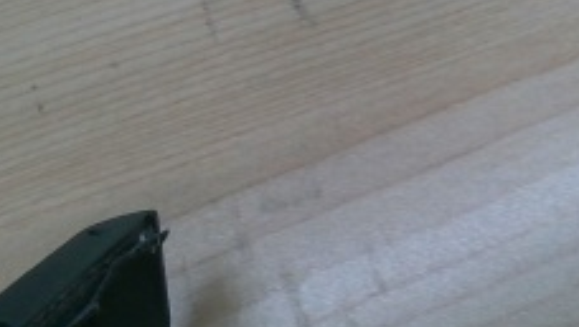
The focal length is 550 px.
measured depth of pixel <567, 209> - 10 cm.
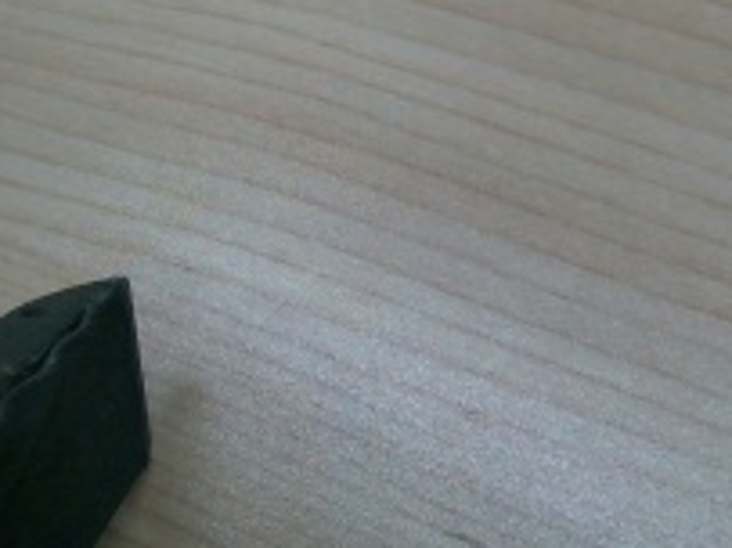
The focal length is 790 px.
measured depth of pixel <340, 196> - 11 cm.
